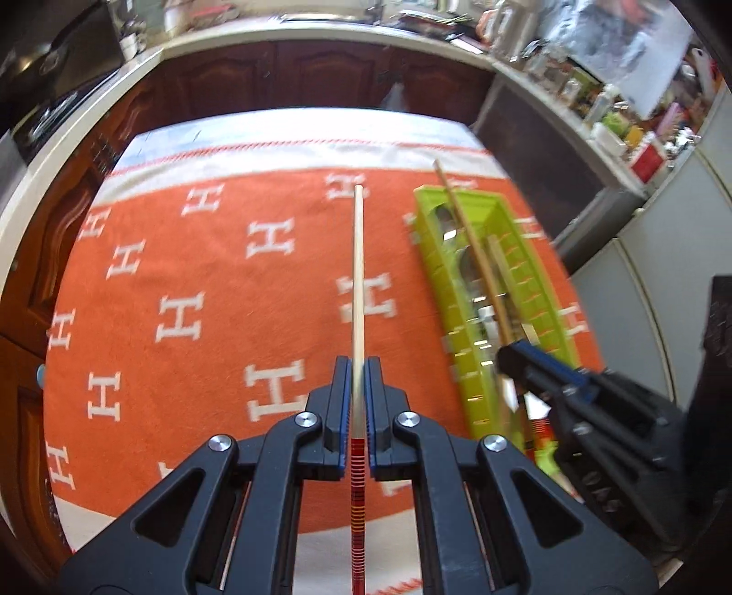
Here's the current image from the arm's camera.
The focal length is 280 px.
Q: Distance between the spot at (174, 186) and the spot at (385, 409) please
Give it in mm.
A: 365 mm
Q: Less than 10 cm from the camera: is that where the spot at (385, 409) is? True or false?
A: True
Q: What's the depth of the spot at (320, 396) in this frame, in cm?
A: 8.7 cm
